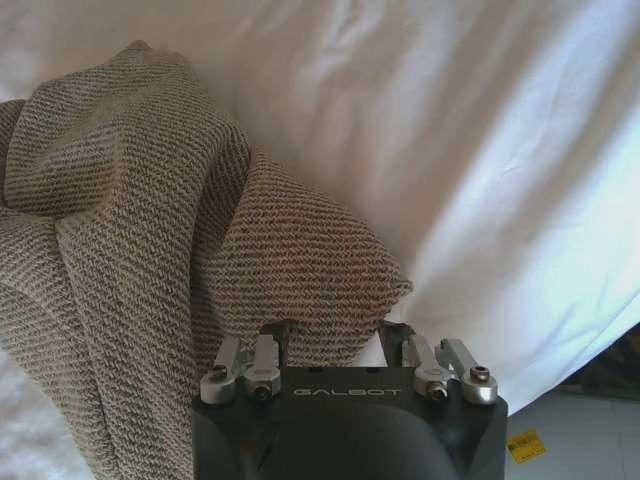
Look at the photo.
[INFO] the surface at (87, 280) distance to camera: 22.2 cm
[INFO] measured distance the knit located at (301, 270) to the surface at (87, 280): 12.3 cm
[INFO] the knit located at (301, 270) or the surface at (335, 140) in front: The knit located at (301, 270)
